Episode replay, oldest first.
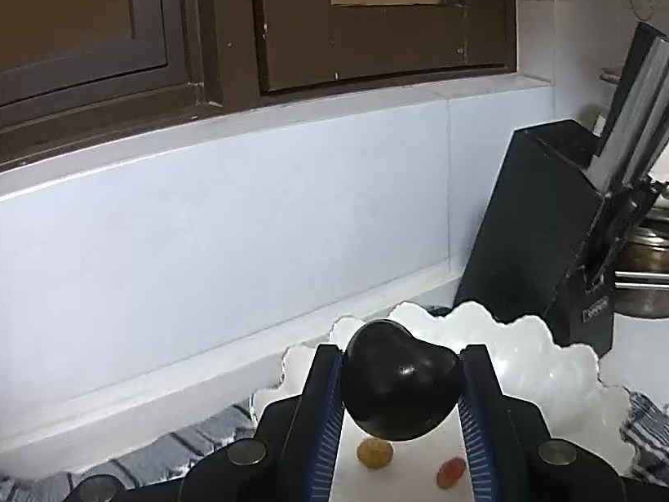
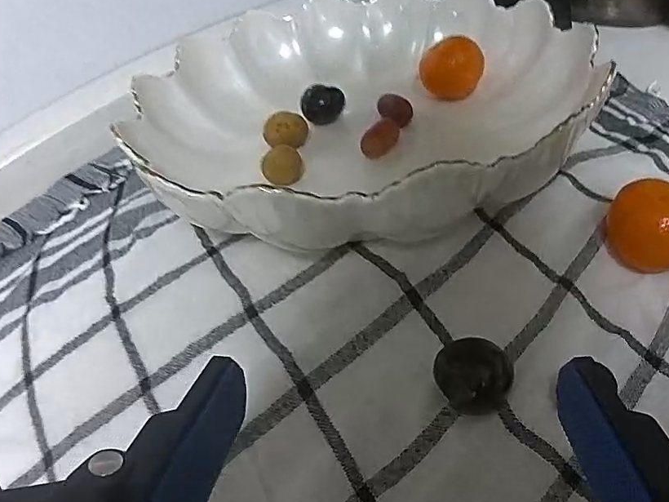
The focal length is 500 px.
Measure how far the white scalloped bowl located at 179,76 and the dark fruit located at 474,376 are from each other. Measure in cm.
27.4 centimetres
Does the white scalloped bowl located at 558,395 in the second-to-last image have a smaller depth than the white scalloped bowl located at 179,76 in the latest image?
No
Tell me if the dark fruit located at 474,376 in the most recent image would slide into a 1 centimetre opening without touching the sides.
No
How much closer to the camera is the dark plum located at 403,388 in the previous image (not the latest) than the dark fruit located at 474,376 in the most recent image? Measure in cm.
6.1 centimetres
